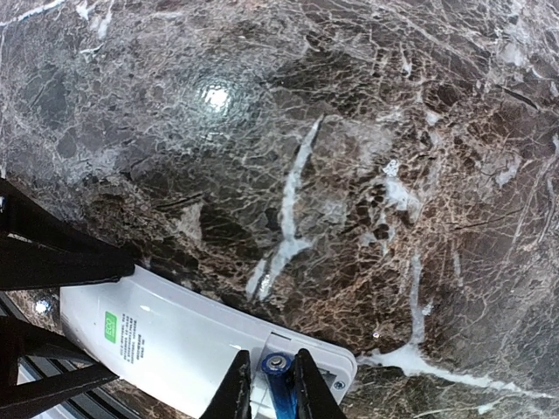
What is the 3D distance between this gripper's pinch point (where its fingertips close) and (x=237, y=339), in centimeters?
1.5

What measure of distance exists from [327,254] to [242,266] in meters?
0.03

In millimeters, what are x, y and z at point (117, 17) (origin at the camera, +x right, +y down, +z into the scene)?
(-79, -100, 118)

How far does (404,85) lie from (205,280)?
0.11 meters

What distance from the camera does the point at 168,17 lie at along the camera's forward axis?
11.2 centimetres

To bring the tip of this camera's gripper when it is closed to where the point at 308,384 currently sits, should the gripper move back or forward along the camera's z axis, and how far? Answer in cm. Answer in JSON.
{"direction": "back", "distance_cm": 2.4}

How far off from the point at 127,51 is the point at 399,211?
139 millimetres

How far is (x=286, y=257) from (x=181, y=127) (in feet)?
0.22

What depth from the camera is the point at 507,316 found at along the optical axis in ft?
0.30

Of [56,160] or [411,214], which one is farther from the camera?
[56,160]

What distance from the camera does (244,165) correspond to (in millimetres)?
110

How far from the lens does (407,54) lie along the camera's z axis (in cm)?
9.4

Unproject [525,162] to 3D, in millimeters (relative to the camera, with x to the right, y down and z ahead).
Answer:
(99, -19, 87)

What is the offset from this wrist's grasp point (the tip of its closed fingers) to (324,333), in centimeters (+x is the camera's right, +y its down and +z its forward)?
(2.0, -0.4, 1.5)

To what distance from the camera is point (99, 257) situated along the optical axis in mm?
101

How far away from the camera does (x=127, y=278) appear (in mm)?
108

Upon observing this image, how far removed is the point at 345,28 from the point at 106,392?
0.23 m

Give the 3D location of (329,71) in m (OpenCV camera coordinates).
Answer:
(0.021, -0.051, 0.100)

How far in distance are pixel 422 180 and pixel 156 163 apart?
0.10 meters

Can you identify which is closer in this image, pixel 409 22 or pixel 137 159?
pixel 409 22

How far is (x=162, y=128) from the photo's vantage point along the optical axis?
4.57 inches

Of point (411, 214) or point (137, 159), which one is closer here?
point (411, 214)

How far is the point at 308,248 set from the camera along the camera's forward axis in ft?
0.35

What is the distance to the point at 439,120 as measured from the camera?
93 millimetres

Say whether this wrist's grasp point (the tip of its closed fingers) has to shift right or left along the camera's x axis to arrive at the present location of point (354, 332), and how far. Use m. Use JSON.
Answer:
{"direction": "right", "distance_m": 0.032}
